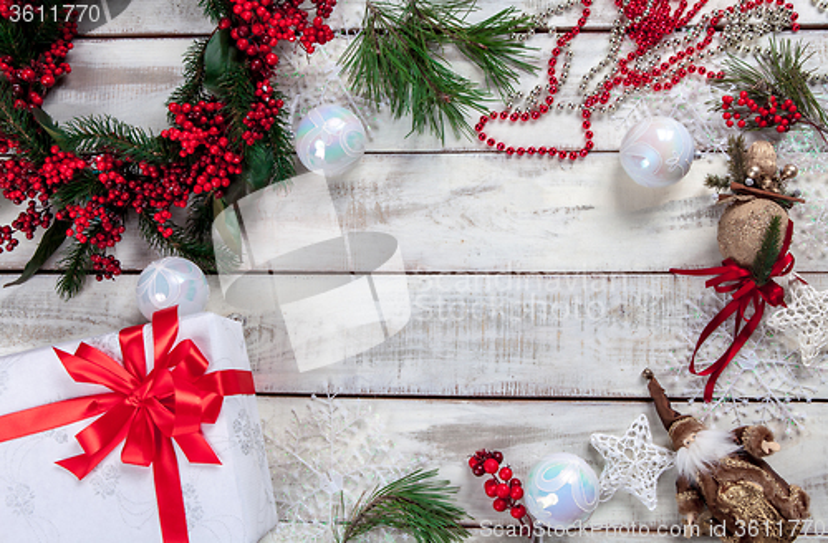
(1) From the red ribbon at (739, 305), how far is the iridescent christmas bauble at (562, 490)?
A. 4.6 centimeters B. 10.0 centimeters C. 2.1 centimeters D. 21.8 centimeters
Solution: D.
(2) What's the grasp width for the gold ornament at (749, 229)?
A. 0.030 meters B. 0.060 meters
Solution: B.
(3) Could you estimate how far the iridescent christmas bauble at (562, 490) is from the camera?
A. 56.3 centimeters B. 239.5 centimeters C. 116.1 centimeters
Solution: A.
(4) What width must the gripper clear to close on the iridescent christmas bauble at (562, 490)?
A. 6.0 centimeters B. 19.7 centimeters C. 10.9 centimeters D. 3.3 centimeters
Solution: A.
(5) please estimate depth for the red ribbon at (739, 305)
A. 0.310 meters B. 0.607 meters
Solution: B.
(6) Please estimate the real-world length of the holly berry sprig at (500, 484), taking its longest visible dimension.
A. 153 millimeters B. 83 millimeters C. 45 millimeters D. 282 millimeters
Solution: B.
